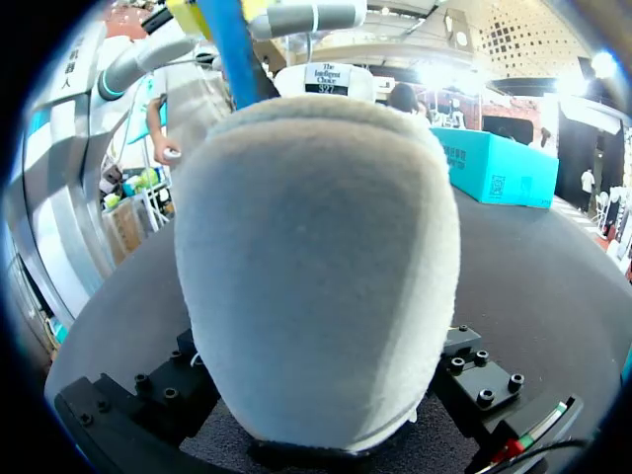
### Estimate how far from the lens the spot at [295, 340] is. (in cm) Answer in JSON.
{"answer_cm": 3.7}

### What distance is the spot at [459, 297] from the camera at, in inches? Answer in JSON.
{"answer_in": 5.7}

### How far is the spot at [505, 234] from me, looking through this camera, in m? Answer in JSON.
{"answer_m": 0.224}

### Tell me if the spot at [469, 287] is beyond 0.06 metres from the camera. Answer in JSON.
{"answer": true}

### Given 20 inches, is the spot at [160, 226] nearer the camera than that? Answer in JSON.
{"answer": false}

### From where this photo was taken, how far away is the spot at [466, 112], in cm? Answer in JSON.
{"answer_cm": 365.4}

